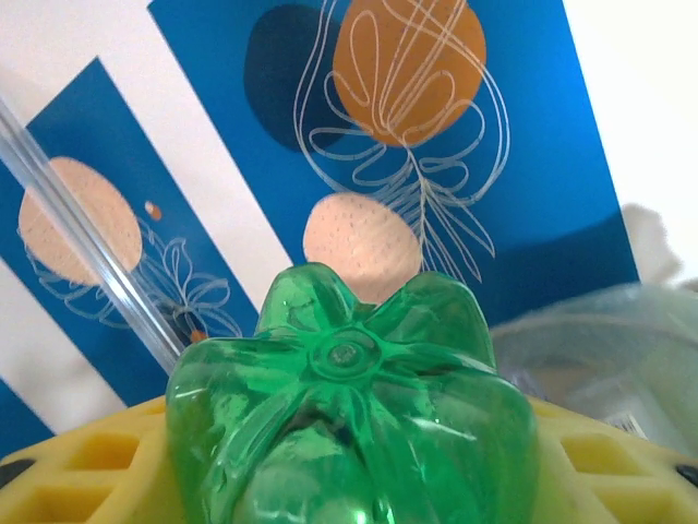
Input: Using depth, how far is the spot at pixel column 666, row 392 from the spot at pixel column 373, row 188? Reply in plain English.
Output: 344 mm
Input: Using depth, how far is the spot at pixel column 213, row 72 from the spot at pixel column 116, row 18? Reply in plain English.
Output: 152 mm
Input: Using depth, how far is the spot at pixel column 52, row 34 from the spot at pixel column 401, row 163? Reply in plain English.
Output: 528 mm
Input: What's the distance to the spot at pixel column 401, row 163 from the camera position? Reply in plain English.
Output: 485 mm.
